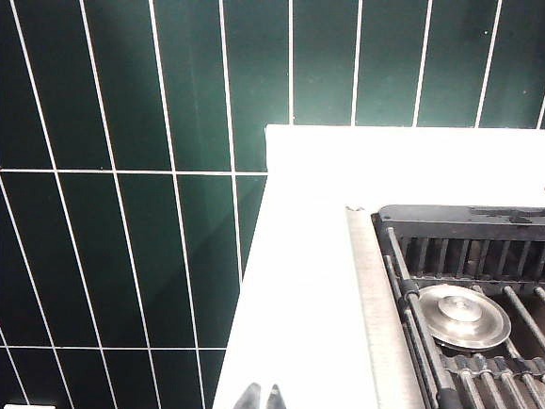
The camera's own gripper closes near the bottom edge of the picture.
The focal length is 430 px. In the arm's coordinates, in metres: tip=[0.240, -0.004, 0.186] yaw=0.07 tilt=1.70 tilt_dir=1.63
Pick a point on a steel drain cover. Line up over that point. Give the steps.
Steel drain cover: at (463, 316)
Where the gripper would land: below the picture
Error right in the picture ≈ 0.145 m
Error up in the picture ≈ 0.245 m
Picture right, in the arm's axes = (cos(yaw), sin(yaw)) = (cos(0.07), sin(0.07)) = (0.998, 0.070)
Picture up, in the arm's axes = (-sin(yaw), cos(yaw)) = (-0.070, 0.998)
Move = error right · picture right + error up · picture up = 0.145 · (0.998, 0.070) + 0.245 · (-0.070, 0.998) = (0.128, 0.255) m
Target = tip + move = (0.240, -0.004) + (0.128, 0.255) = (0.368, 0.251) m
Distance to move = √(0.128² + 0.255²) = 0.285 m
Already lined up (within 0.02 m)? 0.285 ≥ 0.02, so no
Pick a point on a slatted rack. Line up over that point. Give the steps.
Slatted rack: at (505, 397)
Where the gripper would land: below the picture
Error right in the picture ≈ 0.161 m
Error up in the picture ≈ 0.187 m
Picture right, in the arm's axes = (cos(yaw), sin(yaw)) = (cos(0.07), sin(0.07)) = (0.998, 0.070)
Picture up, in the arm's axes = (-sin(yaw), cos(yaw)) = (-0.070, 0.998)
Move = error right · picture right + error up · picture up = 0.161 · (0.998, 0.070) + 0.187 · (-0.070, 0.998) = (0.148, 0.198) m
Target = tip + move = (0.240, -0.004) + (0.148, 0.198) = (0.388, 0.194) m
Distance to move = √(0.148² + 0.198²) = 0.247 m
Already lined up (within 0.02 m)? 0.247 ≥ 0.02, so no
